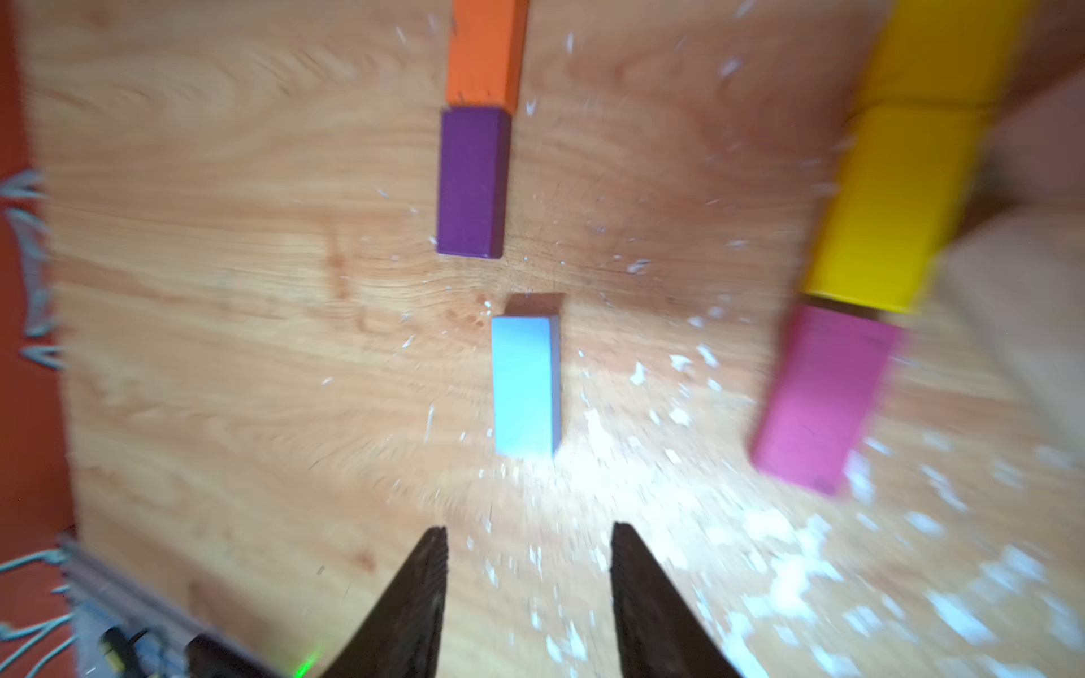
To nest the magenta block @ (821, 394) onto the light blue block @ (525, 389), which horizontal direction must the magenta block @ (821, 394) move as the camera sees it: left or right?
a) right b) left
-> b
Name the side of the magenta block @ (821, 394) where the light blue block @ (525, 389) isn't, right or left.
a) left b) right
-> b
